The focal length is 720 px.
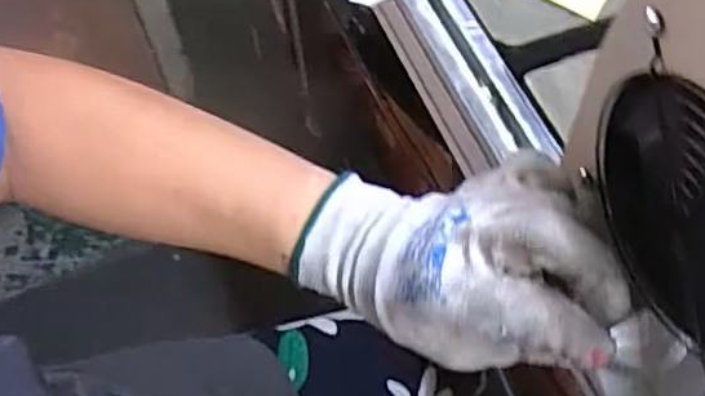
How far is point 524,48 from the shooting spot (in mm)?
491

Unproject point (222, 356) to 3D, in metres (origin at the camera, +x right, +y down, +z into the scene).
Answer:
(-0.085, 0.106, 0.534)

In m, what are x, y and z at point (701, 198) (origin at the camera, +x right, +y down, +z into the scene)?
(0.125, 0.000, 0.246)

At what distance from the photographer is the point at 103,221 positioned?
1.250 feet

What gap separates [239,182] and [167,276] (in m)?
0.957

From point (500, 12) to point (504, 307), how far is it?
0.297 metres

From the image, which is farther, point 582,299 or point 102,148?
point 102,148

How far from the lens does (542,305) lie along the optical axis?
27.7 cm

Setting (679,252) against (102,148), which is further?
(102,148)

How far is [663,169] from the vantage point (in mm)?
258

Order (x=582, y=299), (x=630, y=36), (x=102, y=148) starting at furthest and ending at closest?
1. (x=102, y=148)
2. (x=582, y=299)
3. (x=630, y=36)

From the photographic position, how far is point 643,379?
0.323 metres

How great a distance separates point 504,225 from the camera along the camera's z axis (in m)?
0.280

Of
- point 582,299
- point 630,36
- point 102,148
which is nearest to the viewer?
point 630,36

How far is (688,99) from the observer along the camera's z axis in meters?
0.231

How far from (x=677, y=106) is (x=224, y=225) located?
21.8cm

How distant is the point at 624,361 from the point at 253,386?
0.893 feet

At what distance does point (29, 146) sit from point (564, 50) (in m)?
0.329

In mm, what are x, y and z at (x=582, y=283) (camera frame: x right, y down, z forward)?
(87, 32, 267)

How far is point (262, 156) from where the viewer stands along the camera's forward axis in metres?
0.368

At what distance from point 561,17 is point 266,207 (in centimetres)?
27.3

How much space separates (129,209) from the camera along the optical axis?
37.0 centimetres

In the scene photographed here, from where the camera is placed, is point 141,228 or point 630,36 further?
point 141,228
